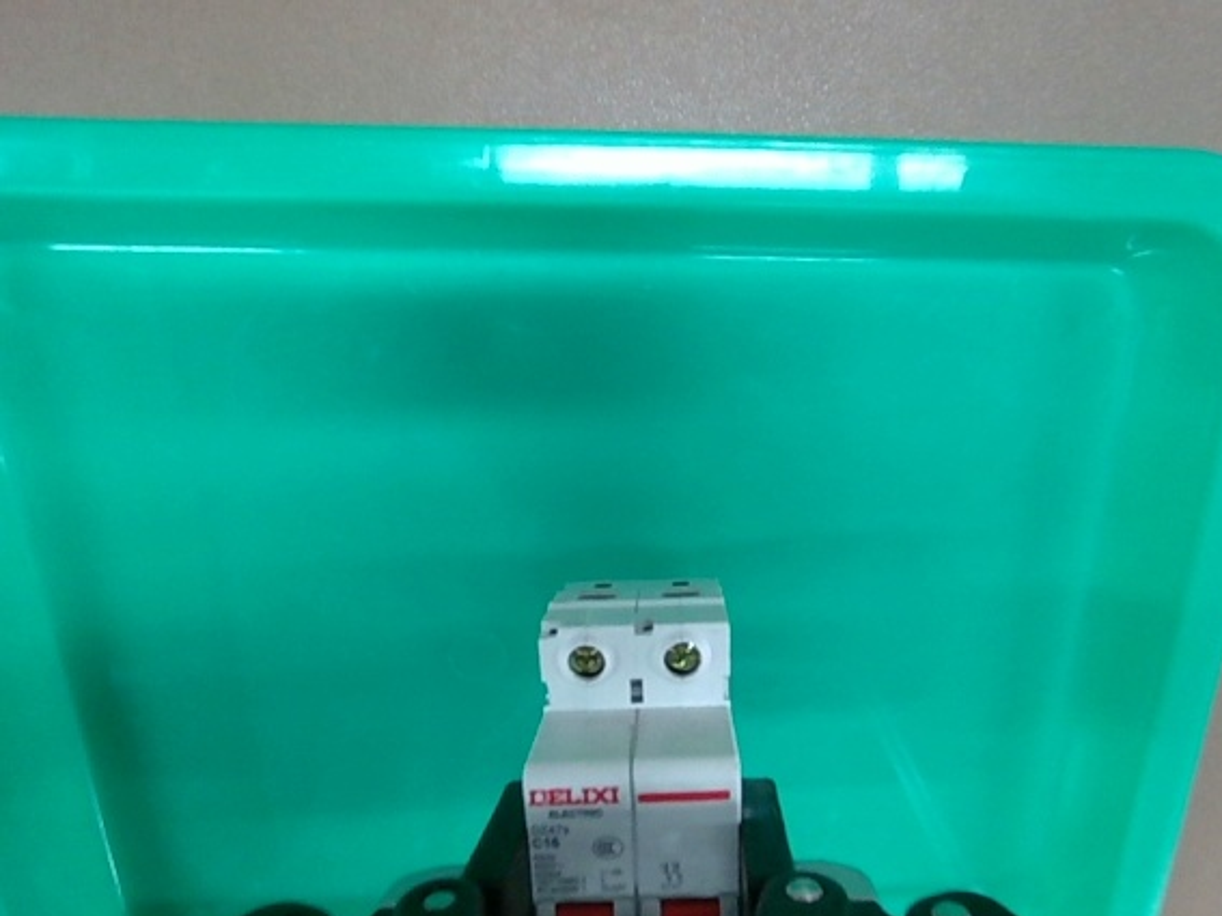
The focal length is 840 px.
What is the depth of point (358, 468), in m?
0.209
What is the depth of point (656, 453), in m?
0.213
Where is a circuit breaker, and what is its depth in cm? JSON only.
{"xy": [634, 774], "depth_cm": 13.8}
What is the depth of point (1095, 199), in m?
0.172
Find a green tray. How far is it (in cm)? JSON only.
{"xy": [348, 389], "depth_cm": 20.2}
